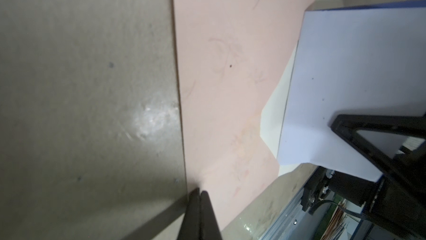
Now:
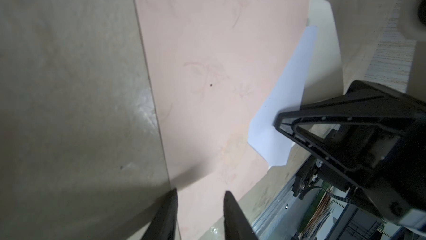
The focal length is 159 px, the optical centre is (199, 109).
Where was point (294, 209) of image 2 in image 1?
[303, 224]
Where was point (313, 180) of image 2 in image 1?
[323, 192]
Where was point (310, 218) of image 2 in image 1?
[322, 234]
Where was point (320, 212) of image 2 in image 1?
[333, 228]
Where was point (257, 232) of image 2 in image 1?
out of view
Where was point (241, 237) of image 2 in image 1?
on the gripper
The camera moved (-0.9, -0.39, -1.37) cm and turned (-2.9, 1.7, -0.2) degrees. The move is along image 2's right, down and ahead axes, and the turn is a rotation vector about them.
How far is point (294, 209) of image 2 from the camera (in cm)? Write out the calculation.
In image 1: (303, 224)
Lens distortion: small, but non-square pixels can throw off triangulation
Depth ≈ 41.8 cm
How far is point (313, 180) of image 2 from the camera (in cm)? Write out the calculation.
In image 1: (323, 192)
Lens distortion: small, but non-square pixels can throw off triangulation
Depth ≈ 35.1 cm
